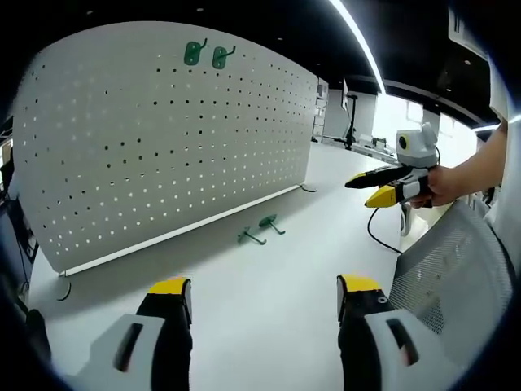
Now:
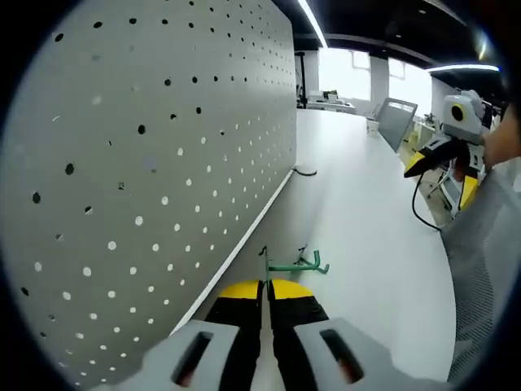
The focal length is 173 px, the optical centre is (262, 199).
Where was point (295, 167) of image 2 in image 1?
[302, 184]
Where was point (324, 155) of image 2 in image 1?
[329, 184]
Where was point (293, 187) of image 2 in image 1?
[291, 195]
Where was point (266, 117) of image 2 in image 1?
[276, 142]
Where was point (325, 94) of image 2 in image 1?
[374, 140]
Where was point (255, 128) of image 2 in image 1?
[265, 146]
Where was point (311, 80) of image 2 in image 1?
[364, 124]
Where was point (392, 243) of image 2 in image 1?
[339, 241]
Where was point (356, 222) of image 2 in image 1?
[319, 222]
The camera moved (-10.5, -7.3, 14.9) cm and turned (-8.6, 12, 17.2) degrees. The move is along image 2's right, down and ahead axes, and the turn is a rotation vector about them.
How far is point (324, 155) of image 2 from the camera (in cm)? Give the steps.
Same point in image 1: (329, 184)
Lens distortion: small
With the camera's turn undone = (329, 184) rotated by (8.6, -12, -17.2) degrees = (281, 145)
Shift in x = 281 - 324 = -43 px
Pixels from centre = 281 - 262 = 19 px
Depth = (focal length * move right - pixels from centre * move ahead) / shift = (173 * (-10.5) - 19 * 14.9) / (-43) = (-1816.5 - 283.1) / (-43) = -2099.6 / (-43) = 48.8 cm
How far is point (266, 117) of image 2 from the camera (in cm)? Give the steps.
Same point in image 1: (276, 142)
Lens distortion: too large to triangulate
Depth by eye ~ 22.7 cm
